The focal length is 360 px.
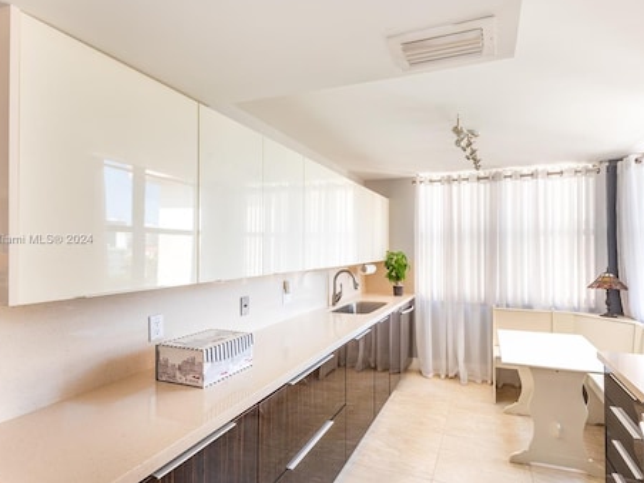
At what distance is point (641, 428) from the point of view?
120 cm

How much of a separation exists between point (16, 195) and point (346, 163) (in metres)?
2.86

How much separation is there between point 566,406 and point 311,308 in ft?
6.73

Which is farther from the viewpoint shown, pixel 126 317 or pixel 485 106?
pixel 485 106

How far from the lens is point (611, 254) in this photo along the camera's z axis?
3171 millimetres

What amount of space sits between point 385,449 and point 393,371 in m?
0.93

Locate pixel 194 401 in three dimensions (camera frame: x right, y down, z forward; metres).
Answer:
(-0.46, 0.59, 1.39)

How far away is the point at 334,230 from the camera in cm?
284

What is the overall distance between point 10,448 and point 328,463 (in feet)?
4.68

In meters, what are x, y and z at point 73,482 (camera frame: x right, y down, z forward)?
(-0.59, 0.58, 0.95)

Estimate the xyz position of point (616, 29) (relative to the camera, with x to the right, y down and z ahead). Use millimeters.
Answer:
(1175, -847, 1273)

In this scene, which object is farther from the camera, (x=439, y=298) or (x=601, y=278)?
(x=439, y=298)

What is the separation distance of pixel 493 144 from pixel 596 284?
1.63m

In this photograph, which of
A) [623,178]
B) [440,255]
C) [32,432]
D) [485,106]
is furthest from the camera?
[440,255]

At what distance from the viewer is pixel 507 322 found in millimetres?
3476

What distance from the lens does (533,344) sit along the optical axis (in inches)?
99.9

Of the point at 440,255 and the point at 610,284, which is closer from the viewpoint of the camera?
the point at 610,284

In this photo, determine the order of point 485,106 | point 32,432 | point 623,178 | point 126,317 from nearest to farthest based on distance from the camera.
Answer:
1. point 32,432
2. point 126,317
3. point 485,106
4. point 623,178

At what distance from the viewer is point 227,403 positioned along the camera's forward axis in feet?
4.38

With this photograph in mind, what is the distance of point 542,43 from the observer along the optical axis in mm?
1402

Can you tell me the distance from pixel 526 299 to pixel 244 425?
327 cm

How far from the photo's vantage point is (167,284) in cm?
142

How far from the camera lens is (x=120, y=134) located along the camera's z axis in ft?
4.14
